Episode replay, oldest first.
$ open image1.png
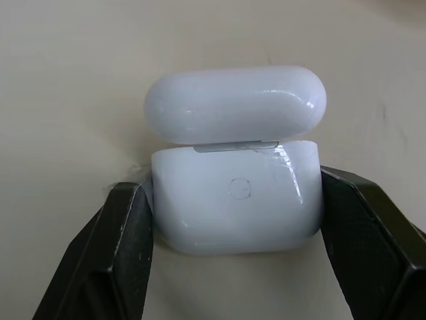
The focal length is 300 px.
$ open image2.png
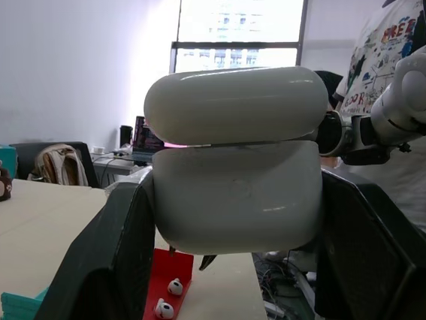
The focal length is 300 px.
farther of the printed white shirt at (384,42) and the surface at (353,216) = the printed white shirt at (384,42)
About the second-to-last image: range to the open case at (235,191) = 85 mm
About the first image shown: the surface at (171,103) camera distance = 78 mm
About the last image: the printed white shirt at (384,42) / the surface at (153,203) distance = 905 mm
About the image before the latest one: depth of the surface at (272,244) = 85 mm
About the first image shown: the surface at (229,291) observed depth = 94 mm
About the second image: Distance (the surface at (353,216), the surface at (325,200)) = 15 mm
